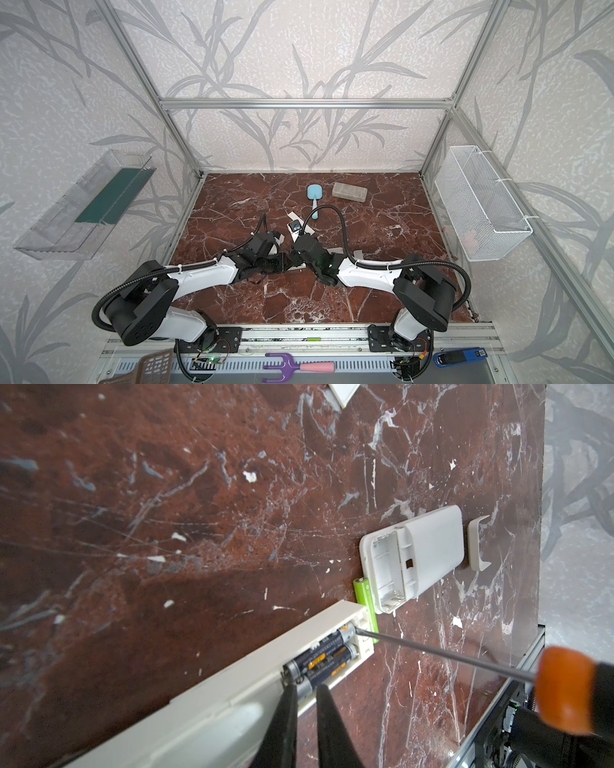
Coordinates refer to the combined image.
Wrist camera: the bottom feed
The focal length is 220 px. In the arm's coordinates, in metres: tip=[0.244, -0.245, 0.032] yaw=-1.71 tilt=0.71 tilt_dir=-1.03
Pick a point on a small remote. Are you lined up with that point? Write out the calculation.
Small remote: at (429, 543)
Going straight down, the gripper lands at: (302, 698)
Error right in the picture ≈ 0.121 m
Error up in the picture ≈ 0.071 m
Picture right, in the arm's axes = (cos(yaw), sin(yaw)) = (cos(-1.71), sin(-1.71)) = (-0.139, -0.990)
Picture up, in the arm's axes = (-sin(yaw), cos(yaw)) = (0.990, -0.139)
Move = error right × picture right + error up × picture up = 0.121 × (-0.139, -0.990) + 0.071 × (0.990, -0.139) = (0.053, -0.130) m
New position = tip + move = (0.244, -0.245) + (0.053, -0.130) = (0.297, -0.375) m
Length of the move = √(0.053² + (-0.130)²) = 0.140 m
Lined up (within 0.02 m)? 0.140 ≥ 0.02, so no
